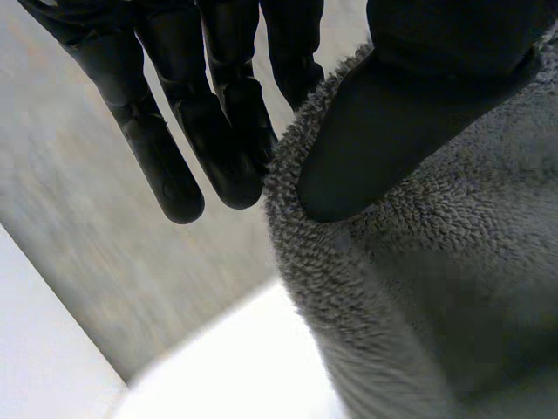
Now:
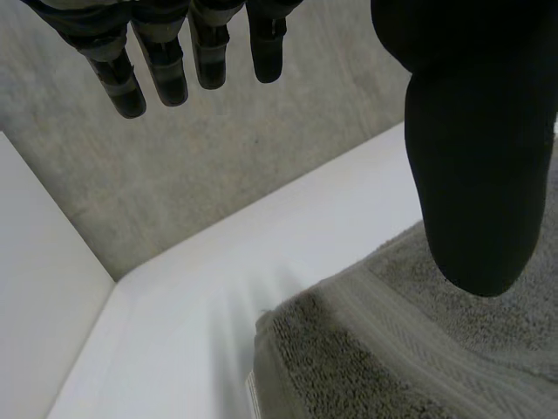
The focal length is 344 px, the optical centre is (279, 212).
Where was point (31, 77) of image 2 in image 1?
[50, 203]
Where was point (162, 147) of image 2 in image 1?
[164, 250]
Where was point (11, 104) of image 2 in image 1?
[33, 228]
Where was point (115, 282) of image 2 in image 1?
[125, 382]
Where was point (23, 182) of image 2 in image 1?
[41, 297]
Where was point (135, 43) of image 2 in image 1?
[136, 163]
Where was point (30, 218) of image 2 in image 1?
[44, 332]
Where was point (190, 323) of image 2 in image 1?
out of view
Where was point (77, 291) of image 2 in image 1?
[85, 401]
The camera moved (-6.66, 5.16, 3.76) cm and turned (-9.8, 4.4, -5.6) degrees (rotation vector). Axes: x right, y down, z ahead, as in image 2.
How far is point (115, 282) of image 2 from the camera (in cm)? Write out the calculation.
Match in image 1: (125, 382)
Lens distortion: small
With the camera's turn undone = (125, 382) rotated by (9.8, -4.4, 5.6) degrees = (90, 303)
Disparity in x = 90 − 115 = -25 px
Pixels from centre = 90 − 279 = -189 px
Depth = (focal length × move right − pixels from centre × move ahead) / disparity = (344 × (-6.66) − (-189) × 3.76) / (-25) = (-2291.04 − (-710.64)) / (-25) = -1580.4 / (-25) = 63.2 cm
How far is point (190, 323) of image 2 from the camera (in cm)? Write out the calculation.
Match in image 1: out of view, so can't triangulate
Estimated depth ≈ 38.6 cm
